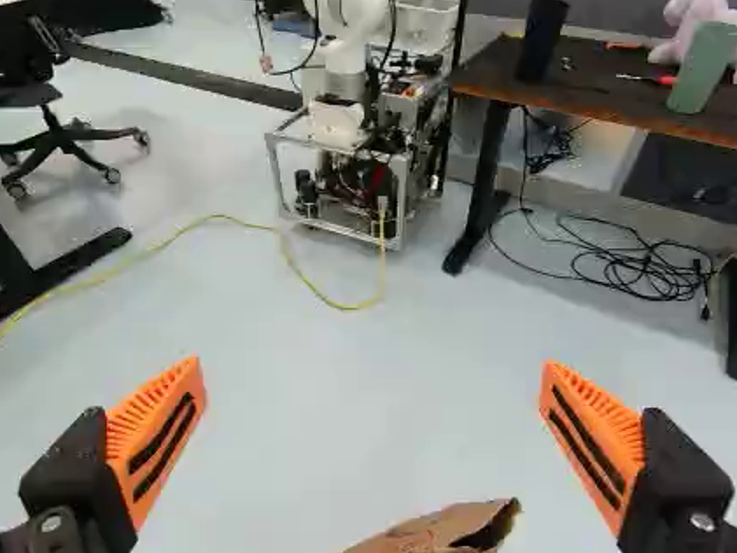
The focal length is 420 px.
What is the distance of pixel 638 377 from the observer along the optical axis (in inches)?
44.35

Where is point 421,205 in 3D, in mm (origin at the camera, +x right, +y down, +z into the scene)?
(216, -296, 1728)

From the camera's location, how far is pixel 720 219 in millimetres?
1456

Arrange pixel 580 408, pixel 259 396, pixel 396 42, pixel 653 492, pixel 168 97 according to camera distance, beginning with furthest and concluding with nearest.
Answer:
pixel 168 97 > pixel 396 42 > pixel 259 396 > pixel 580 408 > pixel 653 492

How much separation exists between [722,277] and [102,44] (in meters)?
4.445

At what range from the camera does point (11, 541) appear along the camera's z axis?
0.105m

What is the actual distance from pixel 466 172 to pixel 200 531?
1537 mm

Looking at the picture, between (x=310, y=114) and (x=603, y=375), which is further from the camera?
(x=310, y=114)

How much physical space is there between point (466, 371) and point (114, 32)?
4.363m

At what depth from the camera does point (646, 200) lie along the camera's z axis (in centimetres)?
154.2

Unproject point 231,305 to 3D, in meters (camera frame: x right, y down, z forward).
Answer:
(-0.430, 0.089, 1.321)

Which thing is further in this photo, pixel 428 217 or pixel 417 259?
pixel 428 217

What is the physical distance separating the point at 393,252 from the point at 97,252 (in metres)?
1.044

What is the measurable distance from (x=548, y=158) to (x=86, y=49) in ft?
12.511

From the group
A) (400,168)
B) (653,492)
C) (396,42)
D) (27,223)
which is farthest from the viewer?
(27,223)

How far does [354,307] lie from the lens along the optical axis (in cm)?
131.4

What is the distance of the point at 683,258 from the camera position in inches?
58.72

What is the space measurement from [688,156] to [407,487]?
1.273 metres

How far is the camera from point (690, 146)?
1.262 m

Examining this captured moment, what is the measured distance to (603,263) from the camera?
147.0 centimetres

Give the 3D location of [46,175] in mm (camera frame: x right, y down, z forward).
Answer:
(-1481, -465, 1929)

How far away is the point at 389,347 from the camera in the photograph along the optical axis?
120.2cm

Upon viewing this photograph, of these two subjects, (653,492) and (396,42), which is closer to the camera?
(653,492)
